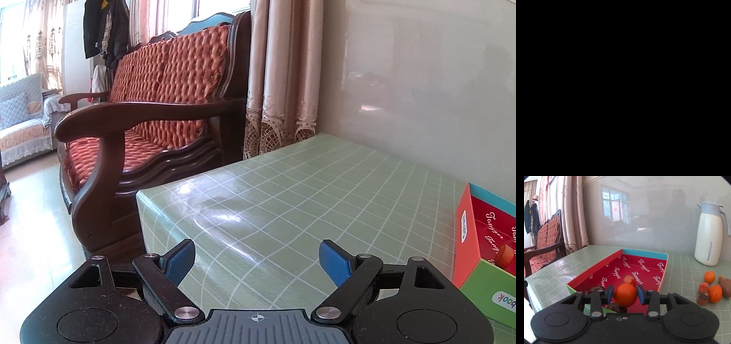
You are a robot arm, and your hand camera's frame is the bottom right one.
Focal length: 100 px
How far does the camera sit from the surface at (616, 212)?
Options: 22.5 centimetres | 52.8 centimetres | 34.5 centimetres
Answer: 52.8 centimetres
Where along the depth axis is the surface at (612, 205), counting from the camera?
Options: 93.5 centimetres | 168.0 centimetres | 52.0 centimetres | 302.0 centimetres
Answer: 52.0 centimetres
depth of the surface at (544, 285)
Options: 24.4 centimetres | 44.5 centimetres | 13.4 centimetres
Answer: 24.4 centimetres
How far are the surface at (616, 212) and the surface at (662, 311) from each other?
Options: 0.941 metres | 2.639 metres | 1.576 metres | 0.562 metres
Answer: 0.562 metres
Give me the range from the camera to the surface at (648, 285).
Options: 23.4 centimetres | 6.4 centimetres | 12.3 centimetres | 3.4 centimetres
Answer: 23.4 centimetres
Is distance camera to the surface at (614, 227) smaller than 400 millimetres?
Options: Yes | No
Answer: No
